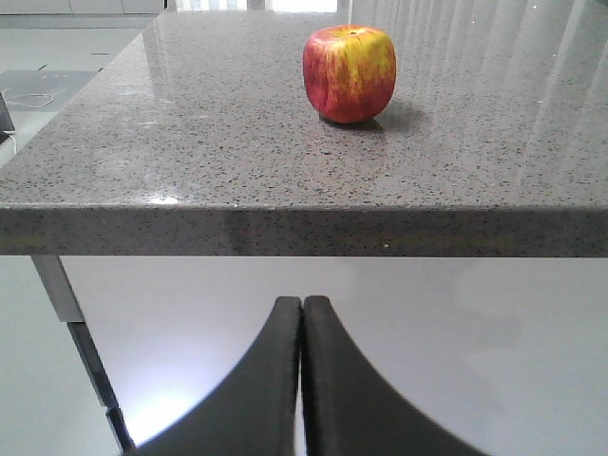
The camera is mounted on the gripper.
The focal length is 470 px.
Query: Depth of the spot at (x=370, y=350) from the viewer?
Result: 0.365m
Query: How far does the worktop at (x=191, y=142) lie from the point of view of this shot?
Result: 0.348m
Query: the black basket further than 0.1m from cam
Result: not in the image
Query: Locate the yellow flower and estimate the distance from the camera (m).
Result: not in this picture
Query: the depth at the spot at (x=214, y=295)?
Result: 0.329m
